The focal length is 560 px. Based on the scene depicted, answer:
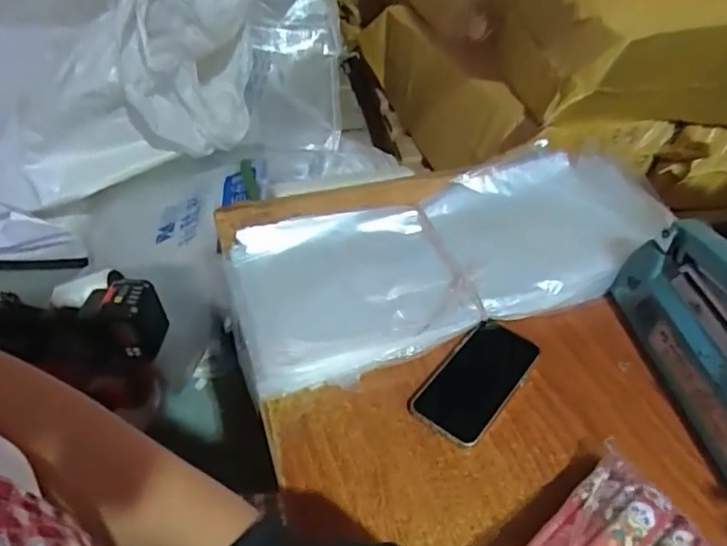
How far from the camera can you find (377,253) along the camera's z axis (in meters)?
0.65

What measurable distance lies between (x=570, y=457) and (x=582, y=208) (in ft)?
1.08

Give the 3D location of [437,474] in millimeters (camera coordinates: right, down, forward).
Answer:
(66, 179, 484)

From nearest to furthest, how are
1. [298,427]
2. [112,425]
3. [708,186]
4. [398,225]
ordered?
1. [112,425]
2. [298,427]
3. [398,225]
4. [708,186]

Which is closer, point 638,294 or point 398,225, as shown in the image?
point 638,294

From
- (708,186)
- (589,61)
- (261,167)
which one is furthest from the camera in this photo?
(708,186)

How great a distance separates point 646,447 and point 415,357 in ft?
0.77

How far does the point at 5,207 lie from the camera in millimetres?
1062

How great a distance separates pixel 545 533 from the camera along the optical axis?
16.55 inches

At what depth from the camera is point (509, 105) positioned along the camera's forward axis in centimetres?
116.9

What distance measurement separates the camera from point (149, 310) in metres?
0.84

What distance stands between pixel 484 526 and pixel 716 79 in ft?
3.38

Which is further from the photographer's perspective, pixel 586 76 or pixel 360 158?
pixel 360 158

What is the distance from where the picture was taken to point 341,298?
0.60 meters

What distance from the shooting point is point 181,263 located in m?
0.95

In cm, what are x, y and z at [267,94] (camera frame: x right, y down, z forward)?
(-19.1, -35.9, 115.9)

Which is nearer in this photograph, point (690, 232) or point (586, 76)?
point (690, 232)

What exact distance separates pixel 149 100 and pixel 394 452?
0.80m

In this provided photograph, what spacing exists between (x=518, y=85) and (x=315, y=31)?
0.48m

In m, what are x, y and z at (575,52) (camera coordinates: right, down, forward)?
(0.383, -0.395, 0.996)

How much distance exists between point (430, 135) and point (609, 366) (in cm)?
96.9

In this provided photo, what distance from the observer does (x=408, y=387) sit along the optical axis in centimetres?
55.6

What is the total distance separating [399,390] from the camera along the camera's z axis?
21.79 inches
